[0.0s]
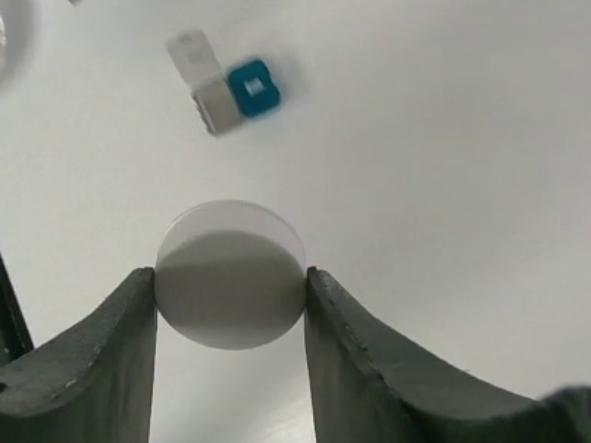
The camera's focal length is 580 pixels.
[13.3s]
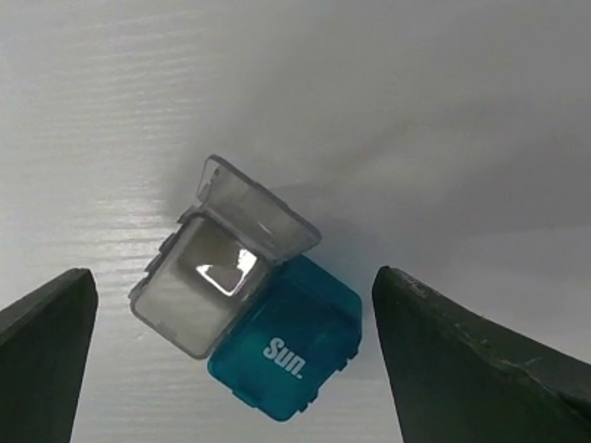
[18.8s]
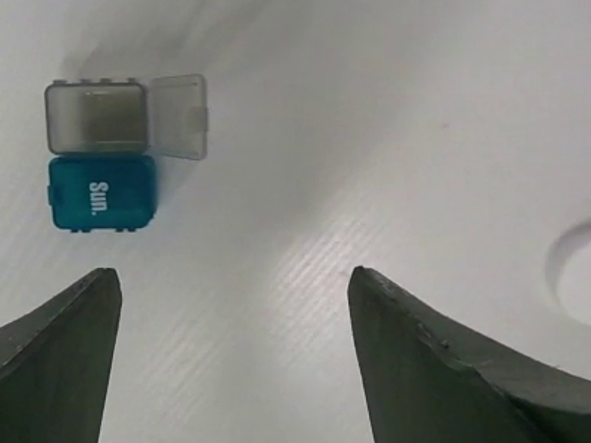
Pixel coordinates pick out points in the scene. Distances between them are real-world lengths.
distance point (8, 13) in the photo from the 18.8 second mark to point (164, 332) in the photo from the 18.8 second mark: 5.8 in.
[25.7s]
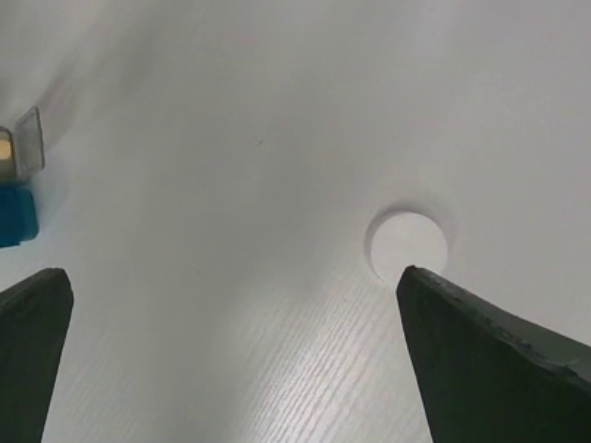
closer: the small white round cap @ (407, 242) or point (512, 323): Point (512, 323).
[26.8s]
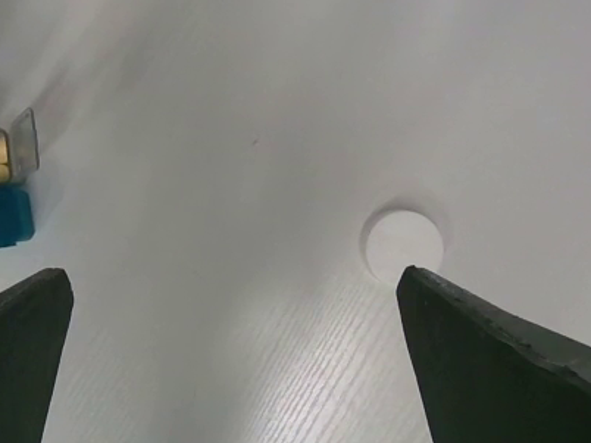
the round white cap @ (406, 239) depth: 11.7 in.
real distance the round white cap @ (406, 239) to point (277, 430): 4.6 in.
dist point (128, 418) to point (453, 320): 8.8 in.
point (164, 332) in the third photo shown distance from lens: 9.8 in.
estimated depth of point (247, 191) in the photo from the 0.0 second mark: 16.8 in.
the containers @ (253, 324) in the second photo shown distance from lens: 6.0 in.
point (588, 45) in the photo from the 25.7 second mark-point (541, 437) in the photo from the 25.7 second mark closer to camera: Point (541, 437) in the photo from the 25.7 second mark.
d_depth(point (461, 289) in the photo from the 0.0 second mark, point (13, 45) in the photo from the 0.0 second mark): 11.3 in.
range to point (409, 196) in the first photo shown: 16.6 in.
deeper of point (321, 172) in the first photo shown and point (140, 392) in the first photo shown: Point (321, 172) in the first photo shown.
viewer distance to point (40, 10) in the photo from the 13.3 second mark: 6.2 in.
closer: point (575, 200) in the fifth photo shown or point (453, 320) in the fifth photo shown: Point (453, 320) in the fifth photo shown.
